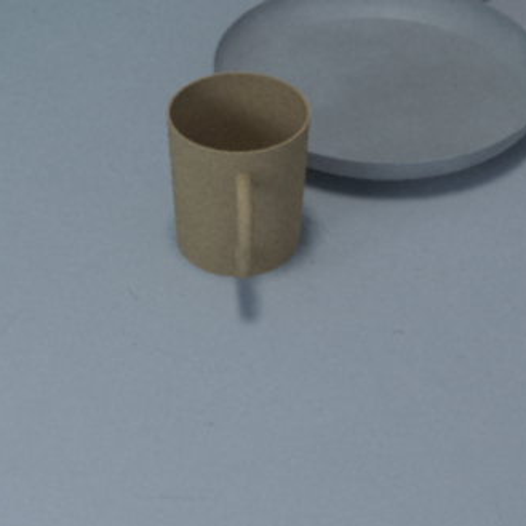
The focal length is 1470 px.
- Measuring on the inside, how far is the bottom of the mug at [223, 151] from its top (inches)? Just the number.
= 3.8
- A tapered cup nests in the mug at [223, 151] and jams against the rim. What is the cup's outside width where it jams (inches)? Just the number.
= 3.4
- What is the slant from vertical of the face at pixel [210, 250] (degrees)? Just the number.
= 2
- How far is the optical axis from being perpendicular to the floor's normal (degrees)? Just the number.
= 40
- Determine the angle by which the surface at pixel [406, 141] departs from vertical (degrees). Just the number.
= 90
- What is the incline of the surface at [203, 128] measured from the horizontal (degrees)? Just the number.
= 88
